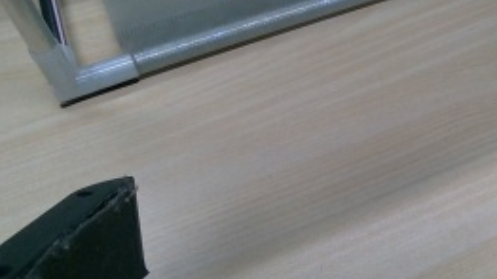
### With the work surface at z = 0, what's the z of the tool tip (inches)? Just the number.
1.5

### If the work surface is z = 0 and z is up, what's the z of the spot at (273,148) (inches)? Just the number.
0.0

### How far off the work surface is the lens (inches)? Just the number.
5.5

